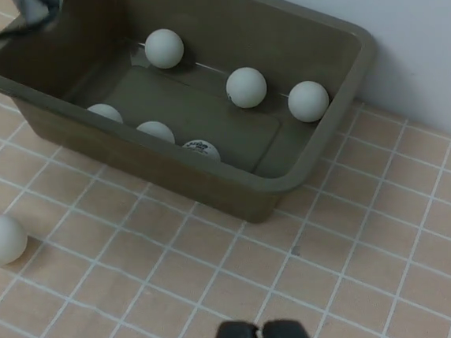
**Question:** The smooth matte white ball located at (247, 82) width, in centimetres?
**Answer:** Edge to edge, the smooth matte white ball located at (247, 82) spans 3.9 cm.

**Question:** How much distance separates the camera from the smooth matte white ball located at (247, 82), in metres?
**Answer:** The smooth matte white ball located at (247, 82) sits 0.695 m from the camera.

